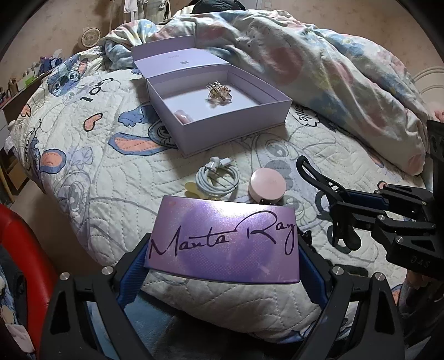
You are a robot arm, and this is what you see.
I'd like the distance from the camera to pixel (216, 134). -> Maybe 248 millimetres.
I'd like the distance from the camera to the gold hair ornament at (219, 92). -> About 322 millimetres from the camera.
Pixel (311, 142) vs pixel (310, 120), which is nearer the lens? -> Looks like pixel (311, 142).
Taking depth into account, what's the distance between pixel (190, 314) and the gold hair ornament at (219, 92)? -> Best guess: 384 millimetres.
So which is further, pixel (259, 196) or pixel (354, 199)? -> It would be pixel (259, 196).
